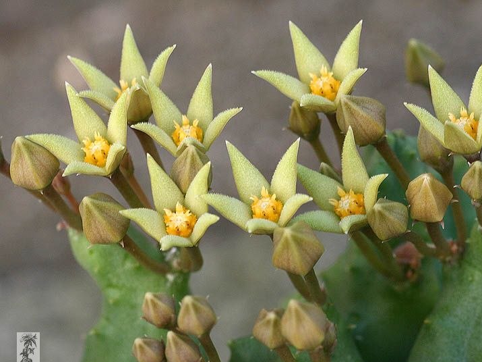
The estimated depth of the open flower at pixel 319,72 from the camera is 199 mm.
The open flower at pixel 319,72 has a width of 18 mm.
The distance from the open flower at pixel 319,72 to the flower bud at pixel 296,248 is 45 mm.
